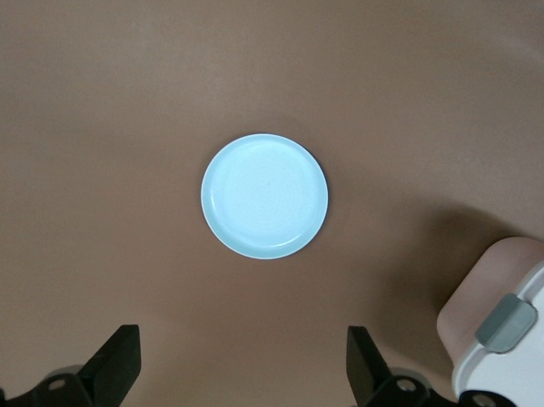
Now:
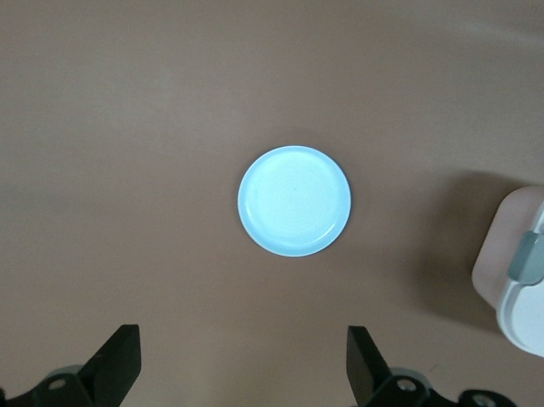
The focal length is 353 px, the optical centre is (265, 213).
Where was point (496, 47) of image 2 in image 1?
[530, 71]
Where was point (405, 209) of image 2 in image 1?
[384, 232]
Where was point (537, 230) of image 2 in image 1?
[521, 296]
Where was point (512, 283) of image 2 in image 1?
[478, 345]
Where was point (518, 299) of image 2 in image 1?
[480, 364]
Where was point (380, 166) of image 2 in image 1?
[368, 178]
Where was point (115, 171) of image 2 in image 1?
[71, 121]
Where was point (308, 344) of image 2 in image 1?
[250, 349]
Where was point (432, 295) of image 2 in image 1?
[392, 327]
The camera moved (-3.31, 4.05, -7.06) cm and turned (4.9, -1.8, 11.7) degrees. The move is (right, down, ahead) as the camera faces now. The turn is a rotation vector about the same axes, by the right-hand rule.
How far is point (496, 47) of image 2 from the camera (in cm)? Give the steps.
Match in image 1: (530, 71)
Lens distortion: small
With the camera's turn undone = (530, 71) rotated by (-4.9, 1.8, -11.7) degrees = (506, 52)
Disparity in x = 506 - 496 = 10 px
Pixels from centre = 506 - 265 = 241 px
Depth = (focal length * move right - pixels from centre * move ahead) / disparity = (353 * (-3.31) - 241 * (-7.06)) / 10 = (-1168.43 - (-1701.46)) / 10 = 533.03 / 10 = 53.3 cm
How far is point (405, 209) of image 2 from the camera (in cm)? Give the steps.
Match in image 1: (384, 232)
Lens distortion: small
With the camera's turn undone = (384, 232) rotated by (-4.9, 1.8, -11.7) degrees = (402, 236)
Disparity in y = 236 - 209 = 27 px
Pixels from centre = 236 - 213 = 23 px
Depth = (focal length * move down - pixels from centre * move ahead) / disparity = (353 * 4.05 - 23 * (-7.06)) / 27 = (1429.65 - (-162.38)) / 27 = 1592.03 / 27 = 59.0 cm
